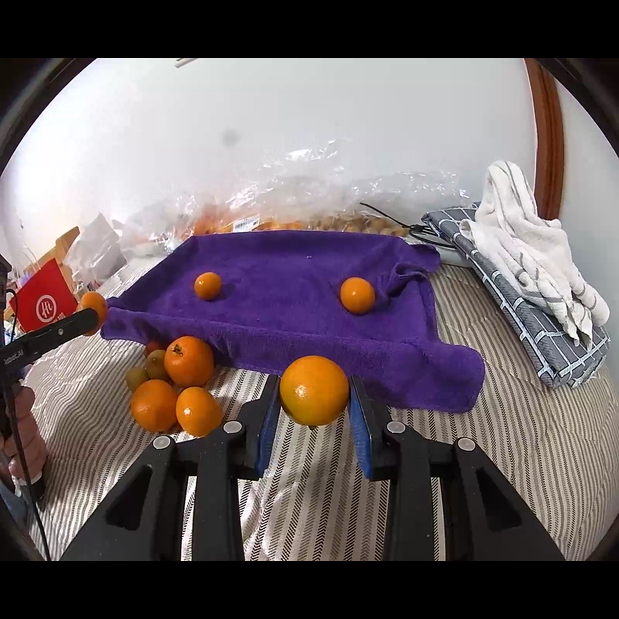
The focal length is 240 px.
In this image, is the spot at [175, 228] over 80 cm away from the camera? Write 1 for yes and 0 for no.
0

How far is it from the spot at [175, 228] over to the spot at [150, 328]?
29.7 cm

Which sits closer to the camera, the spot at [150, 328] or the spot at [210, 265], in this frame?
the spot at [150, 328]

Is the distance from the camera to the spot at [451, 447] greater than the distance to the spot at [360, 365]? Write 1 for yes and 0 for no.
0

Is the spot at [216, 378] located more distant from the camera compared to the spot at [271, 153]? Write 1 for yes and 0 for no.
0

